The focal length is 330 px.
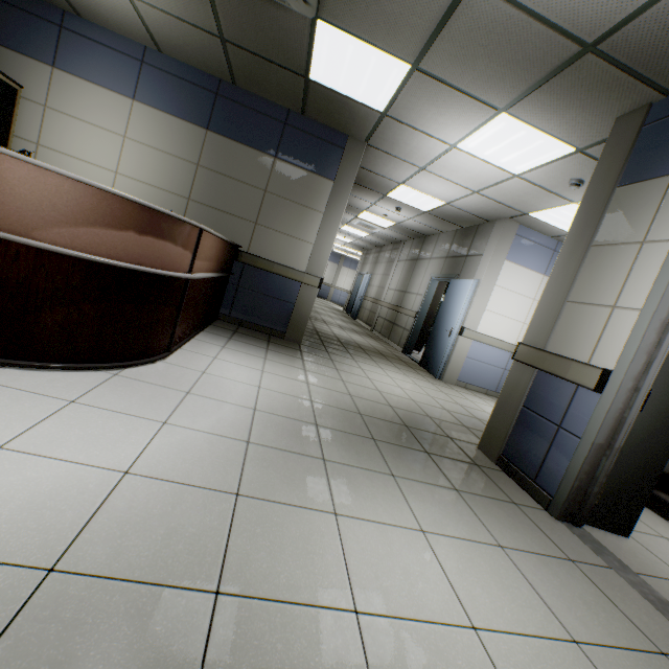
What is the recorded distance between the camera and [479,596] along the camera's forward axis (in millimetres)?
1479

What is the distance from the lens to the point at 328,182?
17.0 ft

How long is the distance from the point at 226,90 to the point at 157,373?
4321 mm

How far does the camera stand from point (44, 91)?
443cm

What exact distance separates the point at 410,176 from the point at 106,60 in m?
4.66

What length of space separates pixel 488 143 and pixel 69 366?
475cm

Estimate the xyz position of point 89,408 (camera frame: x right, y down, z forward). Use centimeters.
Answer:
(-138, 41, 188)

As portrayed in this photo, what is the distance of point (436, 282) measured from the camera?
8539mm

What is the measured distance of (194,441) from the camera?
6.23ft

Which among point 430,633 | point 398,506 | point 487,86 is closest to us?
point 430,633

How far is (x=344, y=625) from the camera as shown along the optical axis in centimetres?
115

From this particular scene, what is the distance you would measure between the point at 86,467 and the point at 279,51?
430 cm

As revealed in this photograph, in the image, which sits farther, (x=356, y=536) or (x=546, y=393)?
(x=546, y=393)

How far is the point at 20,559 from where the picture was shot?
1.01m

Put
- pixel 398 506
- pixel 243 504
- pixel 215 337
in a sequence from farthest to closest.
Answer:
1. pixel 215 337
2. pixel 398 506
3. pixel 243 504

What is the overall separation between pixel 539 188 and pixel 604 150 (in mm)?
1807

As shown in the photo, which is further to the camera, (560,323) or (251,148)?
(251,148)

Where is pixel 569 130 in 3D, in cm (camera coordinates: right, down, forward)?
(234, -204, 334)

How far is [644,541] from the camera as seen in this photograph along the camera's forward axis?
2570 millimetres

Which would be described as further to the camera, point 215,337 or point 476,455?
point 215,337

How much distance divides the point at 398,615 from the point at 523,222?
21.7 feet

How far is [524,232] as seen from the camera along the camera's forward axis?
6324 millimetres

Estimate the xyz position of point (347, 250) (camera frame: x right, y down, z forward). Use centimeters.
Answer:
(76, -487, 1936)
